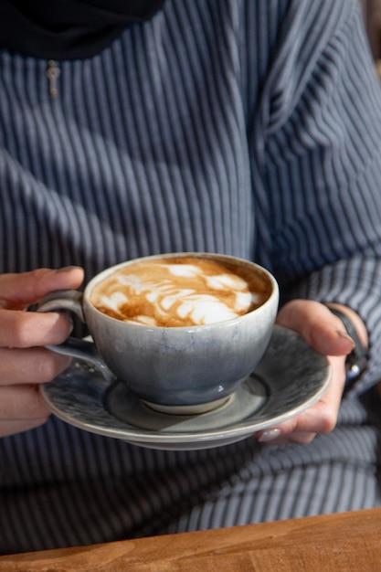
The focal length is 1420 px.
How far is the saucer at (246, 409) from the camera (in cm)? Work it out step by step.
Endpoints: (54, 415), (331, 373)
Actual size ≈ 14.6 cm
Size in pixels = sqrt((331 - 54)^2 + (415 - 373)^2) = 280 px
Depth = focal length * actual size / size in pixels = 1420 * 14.6 / 280 = 74.0 cm
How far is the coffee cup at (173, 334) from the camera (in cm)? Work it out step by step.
Endpoints: (37, 308), (278, 308)
Actual size ≈ 12.2 cm
Size in pixels = 278 - 37 = 241 px
Depth = focal length * actual size / size in pixels = 1420 * 12.2 / 241 = 71.9 cm
